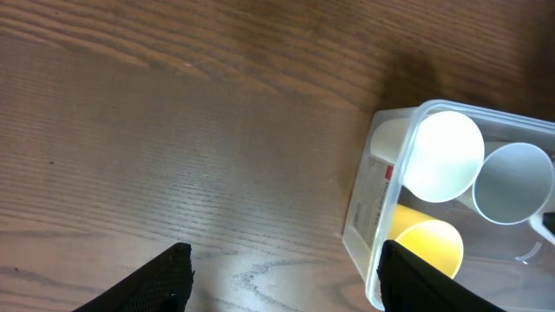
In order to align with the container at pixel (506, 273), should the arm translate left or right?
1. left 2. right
2
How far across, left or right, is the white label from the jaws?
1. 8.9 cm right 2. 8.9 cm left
1
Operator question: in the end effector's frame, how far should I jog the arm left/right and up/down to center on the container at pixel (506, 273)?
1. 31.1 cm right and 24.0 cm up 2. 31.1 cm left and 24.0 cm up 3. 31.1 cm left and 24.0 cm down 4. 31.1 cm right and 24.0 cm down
4
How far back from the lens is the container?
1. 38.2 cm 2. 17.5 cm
1
